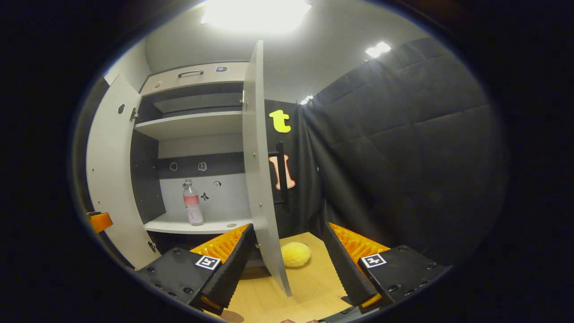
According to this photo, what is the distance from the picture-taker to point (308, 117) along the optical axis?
4.036 feet

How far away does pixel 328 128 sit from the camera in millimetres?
1001

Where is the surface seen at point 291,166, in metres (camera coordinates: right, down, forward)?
(0.028, 0.016, 1.112)

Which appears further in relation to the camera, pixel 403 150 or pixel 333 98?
pixel 333 98

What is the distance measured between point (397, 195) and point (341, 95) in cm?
79.9

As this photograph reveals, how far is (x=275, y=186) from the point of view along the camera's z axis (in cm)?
99.0

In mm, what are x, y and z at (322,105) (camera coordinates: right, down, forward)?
(282, -542, 1038)

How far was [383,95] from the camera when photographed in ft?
1.809

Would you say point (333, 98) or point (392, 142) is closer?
point (392, 142)

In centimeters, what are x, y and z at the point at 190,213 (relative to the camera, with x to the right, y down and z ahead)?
(-30.7, 17.5, 34.8)

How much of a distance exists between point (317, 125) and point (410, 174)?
828mm

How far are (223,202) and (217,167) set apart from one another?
18.7 cm

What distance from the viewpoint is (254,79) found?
20.3 centimetres

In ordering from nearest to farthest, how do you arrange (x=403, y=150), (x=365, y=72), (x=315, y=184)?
(x=403, y=150)
(x=365, y=72)
(x=315, y=184)

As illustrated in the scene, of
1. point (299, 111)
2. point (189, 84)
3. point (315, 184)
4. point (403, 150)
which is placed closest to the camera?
point (189, 84)

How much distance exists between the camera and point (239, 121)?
0.465 m

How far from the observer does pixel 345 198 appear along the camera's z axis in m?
0.878

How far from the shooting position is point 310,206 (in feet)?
3.434

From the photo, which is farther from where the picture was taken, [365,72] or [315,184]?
[315,184]

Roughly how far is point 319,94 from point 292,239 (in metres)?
1.288

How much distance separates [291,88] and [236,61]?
3.999 ft

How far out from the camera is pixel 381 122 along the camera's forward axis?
0.602 metres

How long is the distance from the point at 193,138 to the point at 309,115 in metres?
0.994
